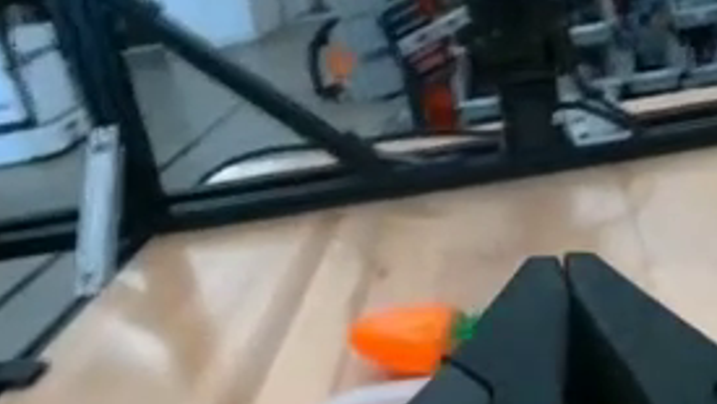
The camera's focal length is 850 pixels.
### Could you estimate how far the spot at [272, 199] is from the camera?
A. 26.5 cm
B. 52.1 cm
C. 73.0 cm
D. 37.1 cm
C

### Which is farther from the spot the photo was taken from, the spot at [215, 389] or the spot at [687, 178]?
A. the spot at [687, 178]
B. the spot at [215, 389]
A

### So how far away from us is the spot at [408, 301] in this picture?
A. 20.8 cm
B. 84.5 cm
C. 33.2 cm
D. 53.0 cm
D

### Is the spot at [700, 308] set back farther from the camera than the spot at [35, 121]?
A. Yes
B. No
B

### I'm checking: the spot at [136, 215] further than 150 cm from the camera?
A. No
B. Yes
A

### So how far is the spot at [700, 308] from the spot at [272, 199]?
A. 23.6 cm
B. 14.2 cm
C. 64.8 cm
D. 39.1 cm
D

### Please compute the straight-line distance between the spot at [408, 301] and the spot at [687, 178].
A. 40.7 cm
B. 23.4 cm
B

